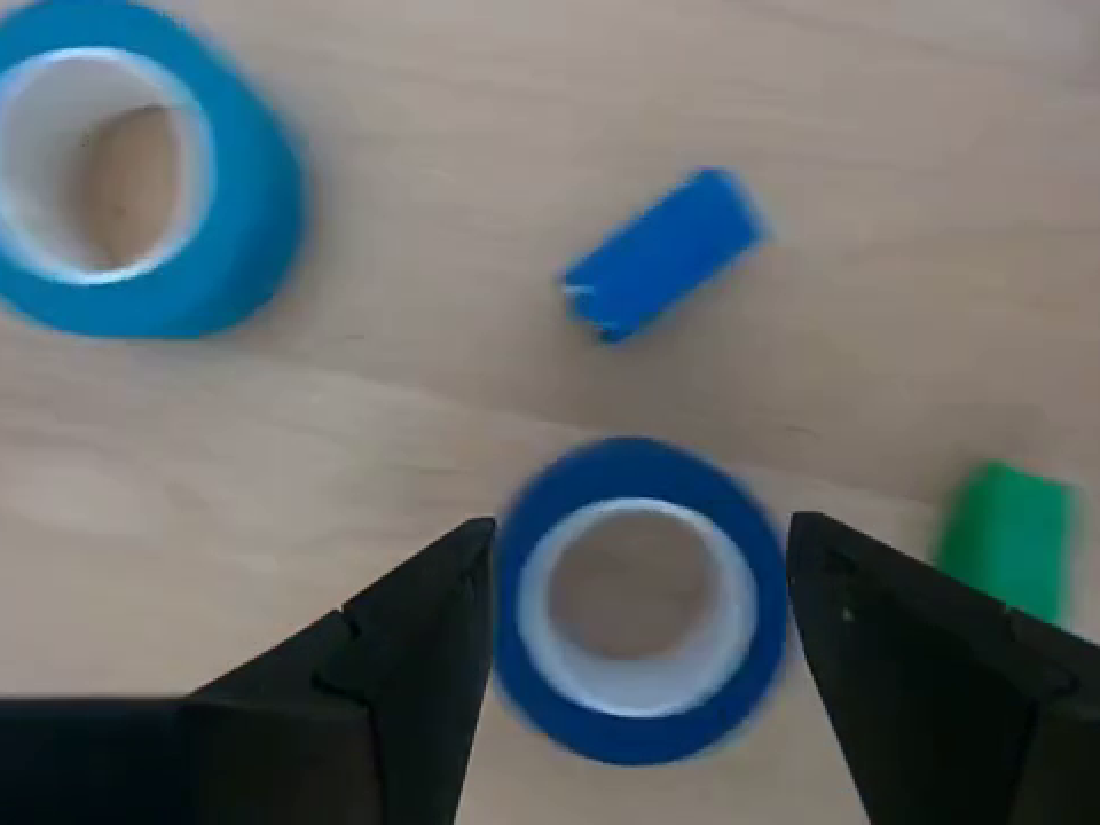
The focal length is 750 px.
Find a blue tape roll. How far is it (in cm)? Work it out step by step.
Location: (619, 468)
Edge pixels: (640, 438), (640, 764)
Size in the image = 764 - 438 = 326 px
Physical size: about 6.2 cm
Depth = focal length * physical size / size in the image = 750 * 6.2 / 326 = 14.3 cm
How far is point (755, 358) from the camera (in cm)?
16.4
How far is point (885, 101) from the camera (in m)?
0.160
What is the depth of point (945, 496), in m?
0.165
